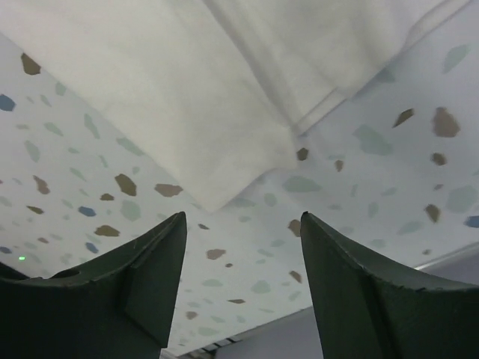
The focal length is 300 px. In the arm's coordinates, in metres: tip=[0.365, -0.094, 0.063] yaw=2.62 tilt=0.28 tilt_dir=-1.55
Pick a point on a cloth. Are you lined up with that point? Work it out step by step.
Cloth: at (210, 82)
Going straight down, the gripper lands at: (256, 161)
Error right in the picture: about -0.026 m
Error up in the picture: about 0.051 m
Picture right, in the arm's axes = (cos(yaw), sin(yaw)) = (cos(2.62), sin(2.62)) = (-0.867, 0.498)
Picture up, in the arm's axes = (-sin(yaw), cos(yaw)) = (-0.498, -0.867)
Move = error right * picture right + error up * picture up = -0.026 * (-0.867, 0.498) + 0.051 * (-0.498, -0.867) = (-0.003, -0.057) m
New position = tip + move = (0.365, -0.094) + (-0.003, -0.057) = (0.362, -0.151) m
Length of the move = sqrt((-0.003)^2 + (-0.057)^2) = 0.057 m
Lined up (within 0.02 m)? 0.057 >= 0.02, so no
